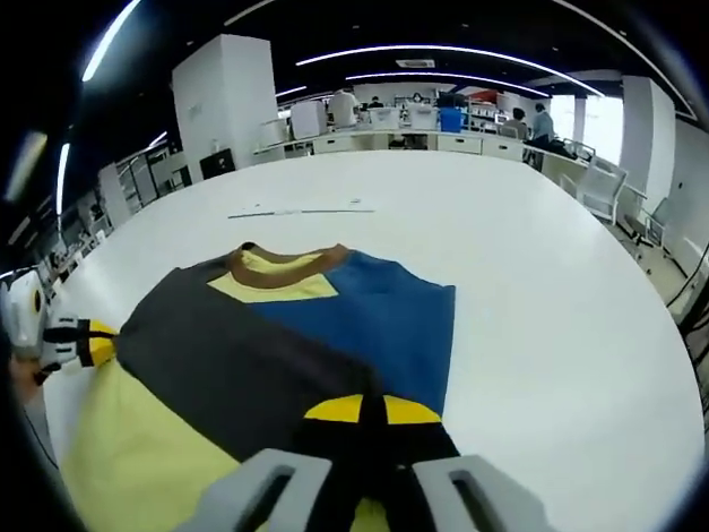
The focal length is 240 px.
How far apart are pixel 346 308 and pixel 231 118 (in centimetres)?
285.4

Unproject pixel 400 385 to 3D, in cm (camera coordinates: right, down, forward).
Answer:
(2.5, 6.5, 11.7)

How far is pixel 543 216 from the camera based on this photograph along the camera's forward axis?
0.959 ft

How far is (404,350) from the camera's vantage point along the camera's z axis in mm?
138

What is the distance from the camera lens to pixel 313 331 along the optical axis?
161mm

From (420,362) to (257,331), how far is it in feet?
0.390

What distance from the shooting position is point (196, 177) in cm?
243.8

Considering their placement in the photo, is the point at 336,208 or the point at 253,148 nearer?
the point at 336,208

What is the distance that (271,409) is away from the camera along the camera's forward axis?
11.2 cm

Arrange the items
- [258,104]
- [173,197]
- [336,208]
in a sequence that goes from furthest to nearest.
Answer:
[258,104] > [173,197] > [336,208]

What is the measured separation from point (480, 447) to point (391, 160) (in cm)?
69.4

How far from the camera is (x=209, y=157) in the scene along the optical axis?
207.8cm

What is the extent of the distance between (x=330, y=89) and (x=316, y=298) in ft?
21.708

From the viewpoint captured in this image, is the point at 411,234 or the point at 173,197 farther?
the point at 173,197

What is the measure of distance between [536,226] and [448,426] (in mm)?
305

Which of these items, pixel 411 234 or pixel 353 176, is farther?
pixel 353 176

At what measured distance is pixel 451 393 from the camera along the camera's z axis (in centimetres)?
11.4

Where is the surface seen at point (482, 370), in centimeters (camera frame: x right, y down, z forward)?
(7.9, 6.4, 12.2)

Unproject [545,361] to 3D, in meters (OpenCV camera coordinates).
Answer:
(0.129, 0.062, 0.113)

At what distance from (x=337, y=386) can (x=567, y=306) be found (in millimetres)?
202

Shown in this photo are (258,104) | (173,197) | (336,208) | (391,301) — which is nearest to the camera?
(391,301)

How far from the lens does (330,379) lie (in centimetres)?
12.7

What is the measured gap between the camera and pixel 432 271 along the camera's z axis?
0.208m
